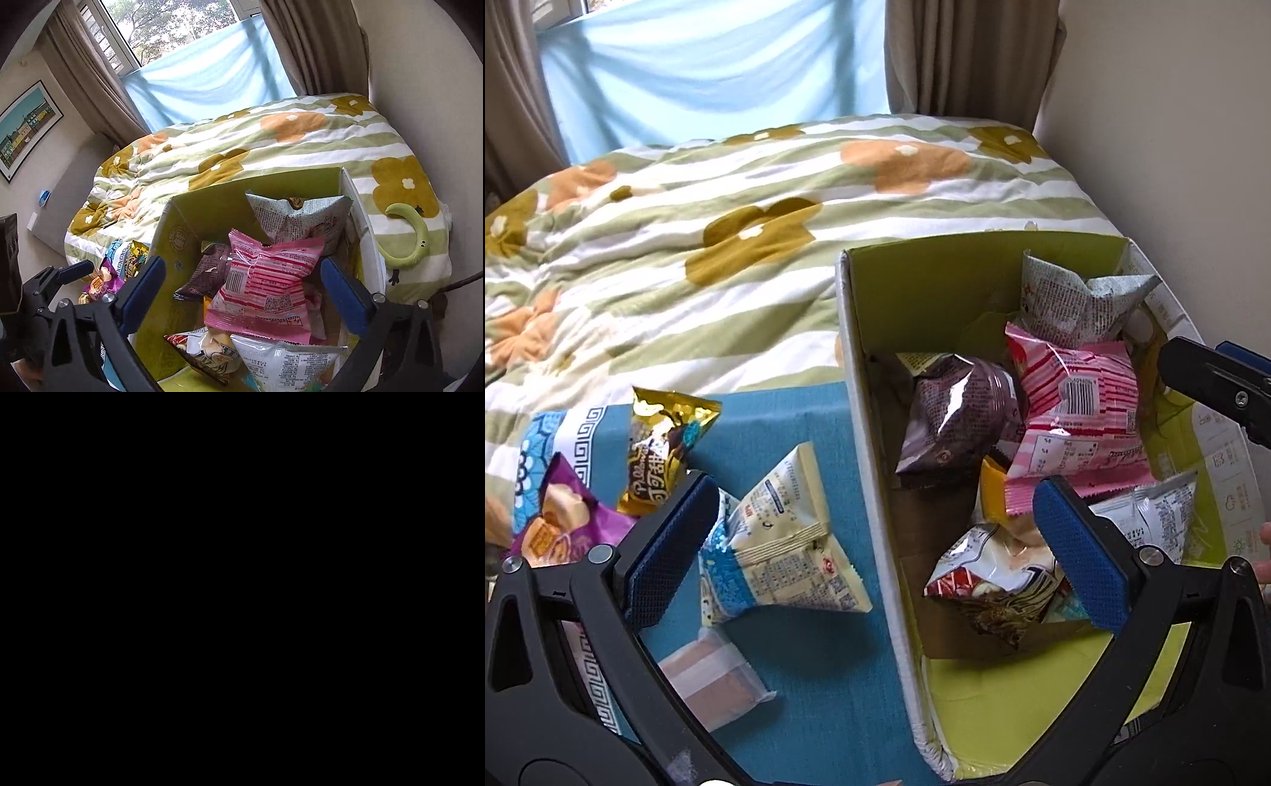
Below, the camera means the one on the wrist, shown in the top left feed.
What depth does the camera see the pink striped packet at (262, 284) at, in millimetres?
Maybe 155 millimetres.
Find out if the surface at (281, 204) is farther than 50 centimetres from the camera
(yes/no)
no
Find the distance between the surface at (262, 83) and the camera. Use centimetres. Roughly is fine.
Maybe 108 centimetres.
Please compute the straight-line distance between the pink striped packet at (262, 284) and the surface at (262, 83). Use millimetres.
I'd say 1315 millimetres.
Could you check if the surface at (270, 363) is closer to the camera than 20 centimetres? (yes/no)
yes
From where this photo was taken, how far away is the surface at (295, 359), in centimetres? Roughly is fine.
Looks like 12 centimetres.
